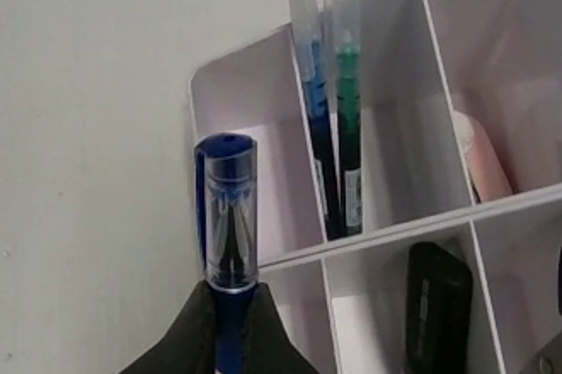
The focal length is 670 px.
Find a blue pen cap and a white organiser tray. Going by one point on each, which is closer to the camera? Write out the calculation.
Blue pen cap: pixel (225, 157), depth: about 12.1 cm
White organiser tray: pixel (487, 33), depth: about 28.9 cm
Comparison: 12.1 < 28.9
Answer: blue pen cap
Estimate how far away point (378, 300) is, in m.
0.320
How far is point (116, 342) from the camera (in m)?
0.337
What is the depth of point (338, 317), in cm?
32.0
